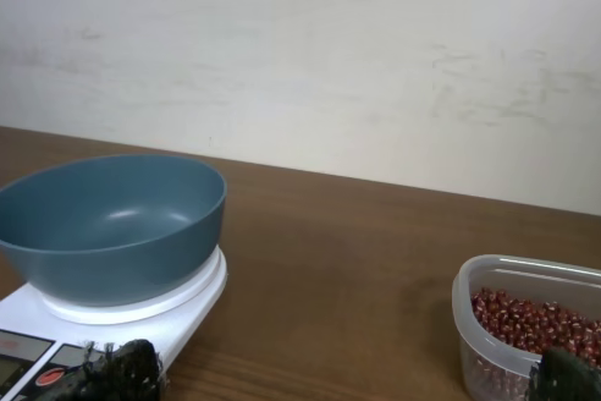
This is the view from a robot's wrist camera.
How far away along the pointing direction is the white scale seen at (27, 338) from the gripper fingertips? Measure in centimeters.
14.7 cm or so.

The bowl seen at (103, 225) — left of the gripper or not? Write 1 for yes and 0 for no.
1

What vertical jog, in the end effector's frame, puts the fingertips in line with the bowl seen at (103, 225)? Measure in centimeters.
It's 8.8 cm down in the gripper's frame.

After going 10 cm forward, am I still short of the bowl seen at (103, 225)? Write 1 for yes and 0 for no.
1

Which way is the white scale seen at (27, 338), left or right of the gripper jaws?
Left, that's it.

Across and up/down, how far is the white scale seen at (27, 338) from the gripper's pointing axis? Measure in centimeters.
It's 23.3 cm left and 12.3 cm down.

